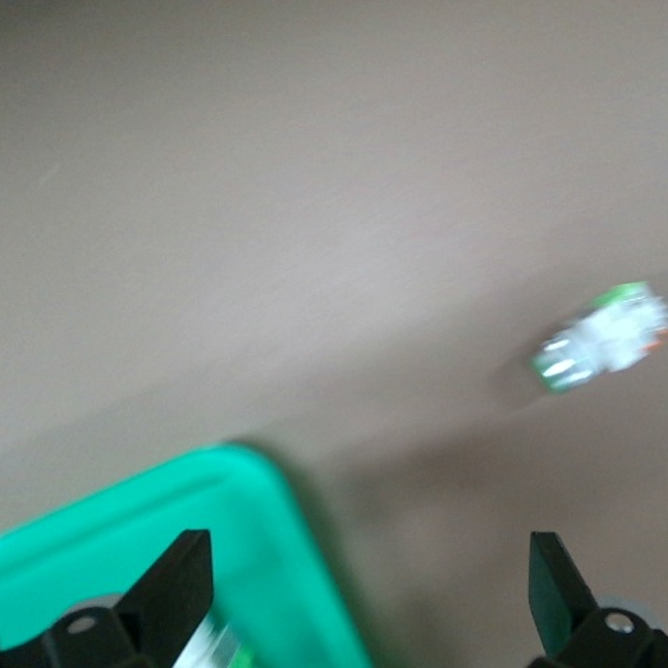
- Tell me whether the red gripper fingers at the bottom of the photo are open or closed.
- The fingers are black, and open.
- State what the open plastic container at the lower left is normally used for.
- It is normally used for holding or storing things.
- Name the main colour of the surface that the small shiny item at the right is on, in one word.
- Grey
- How far is the spot at (x=206, y=643) from the end of the gripper fingers, in cm? Use a full sentence.
- The spot at (x=206, y=643) is located 18.5cm from the end effector's fingertips.
